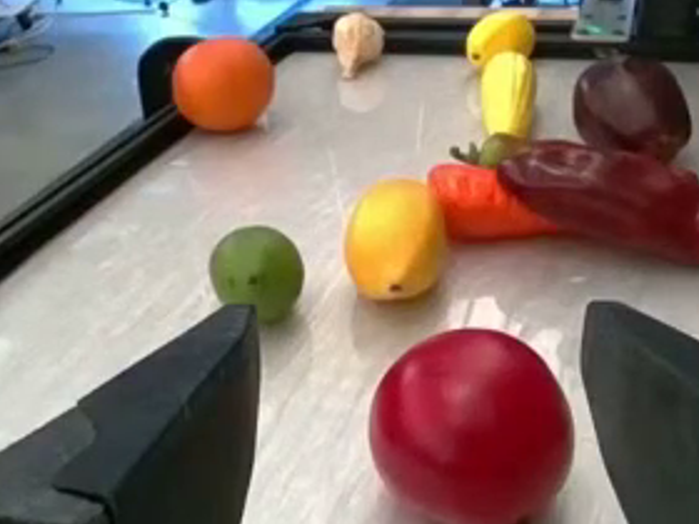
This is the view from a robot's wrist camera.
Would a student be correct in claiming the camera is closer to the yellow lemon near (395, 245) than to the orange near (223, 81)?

yes

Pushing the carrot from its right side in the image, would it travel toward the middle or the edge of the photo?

the middle

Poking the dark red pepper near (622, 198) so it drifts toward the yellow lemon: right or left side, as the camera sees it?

right

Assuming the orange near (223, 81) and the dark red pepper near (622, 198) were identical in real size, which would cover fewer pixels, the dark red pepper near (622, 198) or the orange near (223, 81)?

the orange

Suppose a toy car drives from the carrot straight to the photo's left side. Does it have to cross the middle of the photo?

yes

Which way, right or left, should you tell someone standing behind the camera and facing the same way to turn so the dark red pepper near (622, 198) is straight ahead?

right

